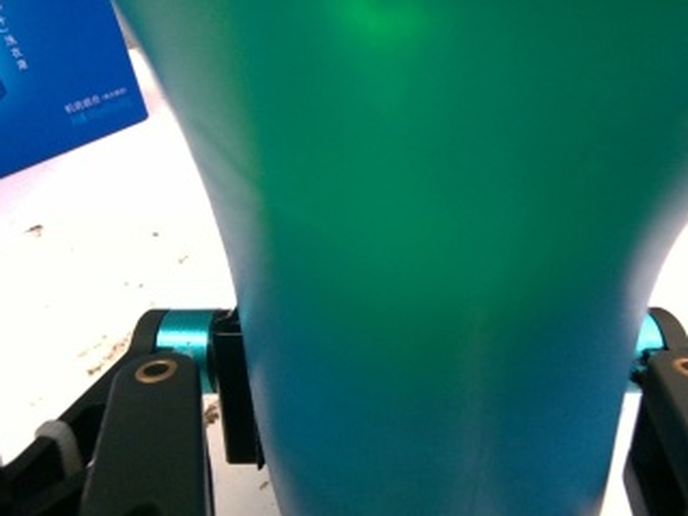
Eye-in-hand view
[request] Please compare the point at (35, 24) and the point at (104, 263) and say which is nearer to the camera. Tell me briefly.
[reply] The point at (104, 263).
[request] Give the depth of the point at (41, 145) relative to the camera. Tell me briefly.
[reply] It's about 0.331m away.
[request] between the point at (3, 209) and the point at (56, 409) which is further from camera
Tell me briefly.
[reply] The point at (3, 209) is further away.
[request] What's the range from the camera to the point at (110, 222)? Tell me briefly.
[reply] I'd say 0.266m.
